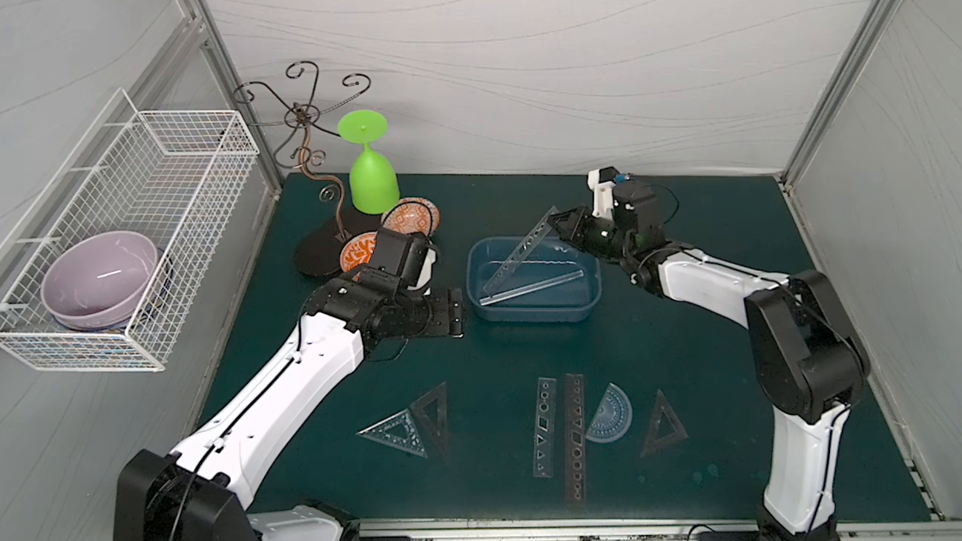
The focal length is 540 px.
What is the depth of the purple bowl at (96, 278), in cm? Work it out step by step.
Actual size ≈ 11.8 cm
Edge pixels: (72, 328), (121, 228)
Size in pixels = √((121 - 72)² + (328 - 228)²) = 111 px
Distance from the camera = focal length × actual size / size in pixels = 540 × 11.8 / 111 = 57.4 cm
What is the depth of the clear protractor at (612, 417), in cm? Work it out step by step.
Actual size ≈ 8.9 cm
Edge pixels: (600, 442), (625, 392)
Size in pixels = √((625 - 600)² + (442 - 392)²) = 56 px
Distance from the camera = focal length × actual size / size in pixels = 540 × 8.9 / 56 = 85.8 cm
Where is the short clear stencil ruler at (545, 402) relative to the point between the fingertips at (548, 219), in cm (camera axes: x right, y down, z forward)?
-0.9, 30.6, -5.9
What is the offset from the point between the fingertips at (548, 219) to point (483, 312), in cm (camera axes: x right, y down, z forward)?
-11.6, 17.1, 3.2
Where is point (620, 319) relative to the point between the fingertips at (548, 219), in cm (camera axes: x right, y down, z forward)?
13.9, 18.8, 5.7
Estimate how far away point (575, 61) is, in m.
1.044
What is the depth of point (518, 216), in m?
1.133
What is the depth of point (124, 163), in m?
0.739
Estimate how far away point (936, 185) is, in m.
0.852
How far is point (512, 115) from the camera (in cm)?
115.1
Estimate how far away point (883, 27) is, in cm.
95.9
